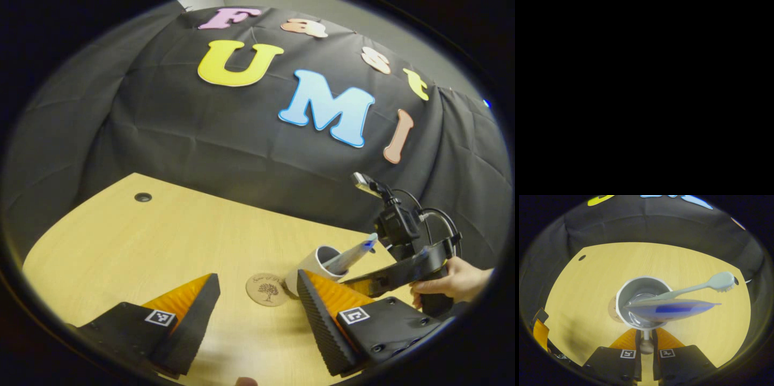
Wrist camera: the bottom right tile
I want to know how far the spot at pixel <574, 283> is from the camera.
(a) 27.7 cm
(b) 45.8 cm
a
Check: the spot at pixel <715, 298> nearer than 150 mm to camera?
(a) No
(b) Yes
a
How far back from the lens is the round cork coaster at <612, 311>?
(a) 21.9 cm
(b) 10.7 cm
a
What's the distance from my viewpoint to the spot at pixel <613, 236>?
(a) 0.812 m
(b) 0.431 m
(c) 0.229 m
b
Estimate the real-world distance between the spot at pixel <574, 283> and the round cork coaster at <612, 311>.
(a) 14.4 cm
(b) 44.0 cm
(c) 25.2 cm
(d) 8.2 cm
c
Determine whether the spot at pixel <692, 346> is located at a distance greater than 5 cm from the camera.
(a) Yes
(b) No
a
